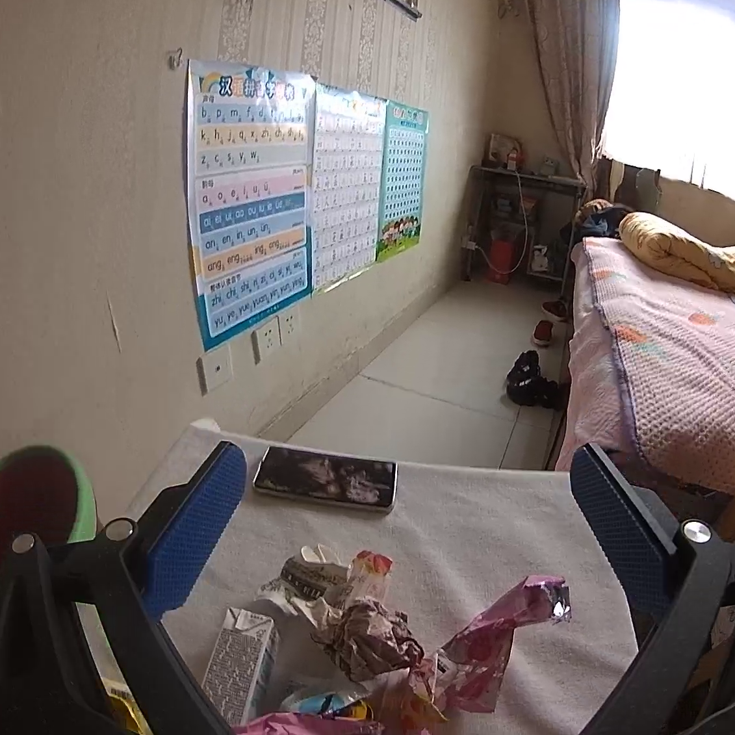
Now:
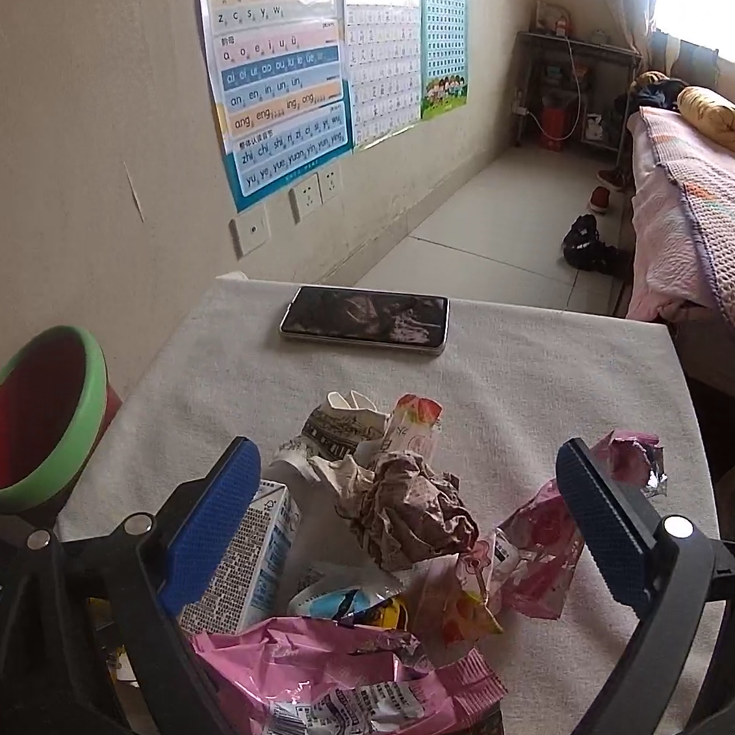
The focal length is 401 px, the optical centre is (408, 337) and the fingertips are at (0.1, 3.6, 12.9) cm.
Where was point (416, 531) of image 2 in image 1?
[377, 653]
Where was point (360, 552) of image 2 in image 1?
[332, 667]
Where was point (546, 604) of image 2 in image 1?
[483, 702]
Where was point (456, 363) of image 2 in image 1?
[403, 520]
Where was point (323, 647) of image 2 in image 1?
[312, 734]
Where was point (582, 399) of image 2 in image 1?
[510, 545]
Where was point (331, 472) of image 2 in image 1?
[307, 610]
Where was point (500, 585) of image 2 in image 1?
[443, 689]
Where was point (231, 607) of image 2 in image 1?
[235, 707]
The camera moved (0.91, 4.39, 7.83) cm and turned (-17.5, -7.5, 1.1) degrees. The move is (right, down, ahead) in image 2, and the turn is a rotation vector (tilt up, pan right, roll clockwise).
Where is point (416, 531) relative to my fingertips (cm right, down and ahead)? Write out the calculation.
Match in image 1: (377, 653)
Lens distortion: too large to triangulate
Estimated depth ≈ 18.8 cm
Right of the camera ≈ 0.4 cm
Down from the camera ≈ 9.9 cm
From the fingertips = (right, down, depth) − fingertips = (0.4, 9.9, 18.8) − (0.1, 3.6, 12.9) = (0.3, 6.3, 5.9) cm
Between the fingers? no
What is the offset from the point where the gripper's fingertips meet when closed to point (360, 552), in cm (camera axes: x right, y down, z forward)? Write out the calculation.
Match in image 1: (332, 667)
Lens distortion: too large to triangulate
Estimated depth ≈ 23.7 cm
Right of the camera ≈ -3.2 cm
Down from the camera ≈ 14.2 cm
From the fingertips = (right, down, depth) − fingertips = (-3.2, 14.2, 23.7) − (0.1, 3.6, 12.9) = (-3.3, 10.6, 10.8) cm
Between the fingers? no
